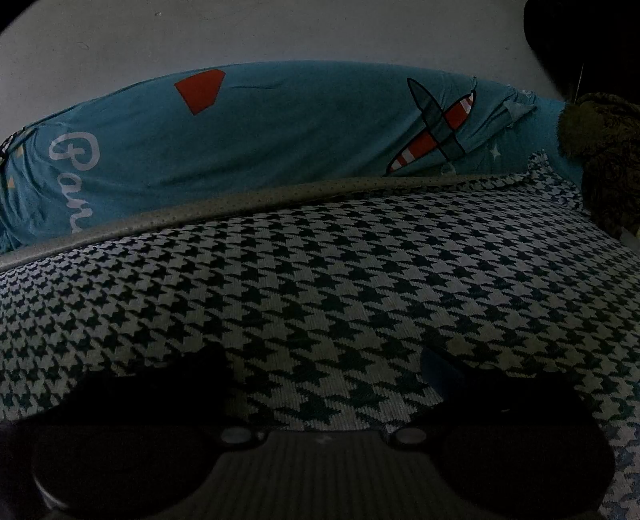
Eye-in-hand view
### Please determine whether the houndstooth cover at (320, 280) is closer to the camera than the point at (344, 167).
Yes

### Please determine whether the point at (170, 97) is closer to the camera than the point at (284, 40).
Yes

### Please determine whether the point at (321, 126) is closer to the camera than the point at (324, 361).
No

